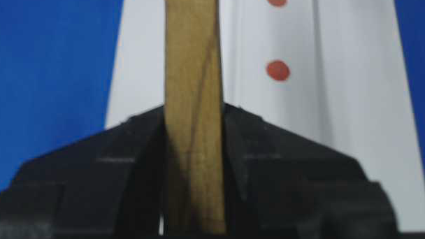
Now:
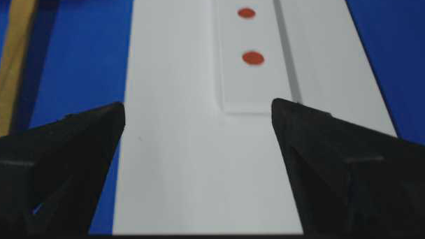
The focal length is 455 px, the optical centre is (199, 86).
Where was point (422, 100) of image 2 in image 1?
out of view
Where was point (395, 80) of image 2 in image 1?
out of view
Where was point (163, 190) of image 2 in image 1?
out of view
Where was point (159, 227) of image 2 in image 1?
out of view
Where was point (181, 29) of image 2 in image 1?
hidden
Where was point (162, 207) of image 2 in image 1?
out of view
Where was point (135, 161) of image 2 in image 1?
out of view
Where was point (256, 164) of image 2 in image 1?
out of view
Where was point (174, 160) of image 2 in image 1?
out of view
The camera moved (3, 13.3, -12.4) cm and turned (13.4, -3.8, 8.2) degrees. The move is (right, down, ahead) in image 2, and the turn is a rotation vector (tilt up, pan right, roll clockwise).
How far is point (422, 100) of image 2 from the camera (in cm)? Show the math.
Same point in image 1: out of view, so can't triangulate
Depth ≈ 38.1 cm
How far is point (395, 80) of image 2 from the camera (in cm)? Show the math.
Same point in image 1: out of view, so can't triangulate
Depth ≈ 39.4 cm
